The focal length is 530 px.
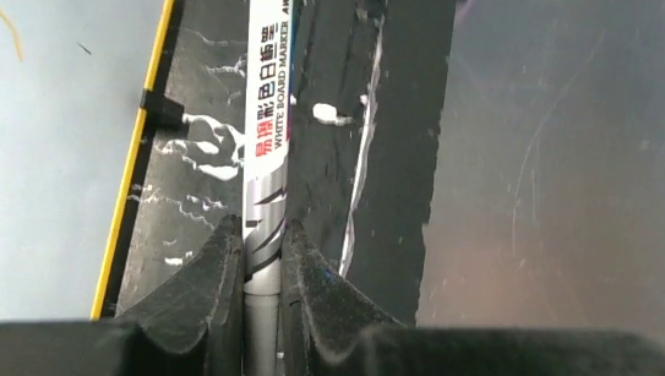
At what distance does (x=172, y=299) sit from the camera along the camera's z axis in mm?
87

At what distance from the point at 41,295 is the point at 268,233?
213mm

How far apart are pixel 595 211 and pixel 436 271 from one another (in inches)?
5.20

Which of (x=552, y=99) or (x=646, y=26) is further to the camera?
(x=646, y=26)

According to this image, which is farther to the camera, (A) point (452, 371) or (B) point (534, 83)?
(B) point (534, 83)

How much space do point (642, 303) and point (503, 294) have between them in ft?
0.343

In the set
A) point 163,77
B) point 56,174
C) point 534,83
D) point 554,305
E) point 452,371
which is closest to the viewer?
point 452,371

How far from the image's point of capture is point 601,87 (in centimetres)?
43.2

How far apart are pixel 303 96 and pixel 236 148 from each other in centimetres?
6.3

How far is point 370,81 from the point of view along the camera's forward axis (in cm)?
39.3

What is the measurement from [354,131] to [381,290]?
0.112 metres

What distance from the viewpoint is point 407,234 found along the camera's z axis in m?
0.377

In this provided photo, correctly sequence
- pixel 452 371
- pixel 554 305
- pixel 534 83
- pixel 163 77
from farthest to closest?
1. pixel 534 83
2. pixel 554 305
3. pixel 163 77
4. pixel 452 371

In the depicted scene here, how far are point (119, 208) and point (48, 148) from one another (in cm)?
6.1

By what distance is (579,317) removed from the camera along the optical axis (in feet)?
1.290

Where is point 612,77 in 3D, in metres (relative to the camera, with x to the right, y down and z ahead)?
(0.218, -0.087, 0.436)

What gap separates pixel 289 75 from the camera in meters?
0.119

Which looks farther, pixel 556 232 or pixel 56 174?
pixel 556 232

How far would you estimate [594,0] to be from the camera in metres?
0.446

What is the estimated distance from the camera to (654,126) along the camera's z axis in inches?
17.13

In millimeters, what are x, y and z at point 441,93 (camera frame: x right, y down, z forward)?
(80, -70, 403)

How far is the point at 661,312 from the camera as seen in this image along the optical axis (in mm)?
407

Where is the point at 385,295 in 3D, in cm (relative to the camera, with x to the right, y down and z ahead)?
(3.4, 7.2, 36.6)
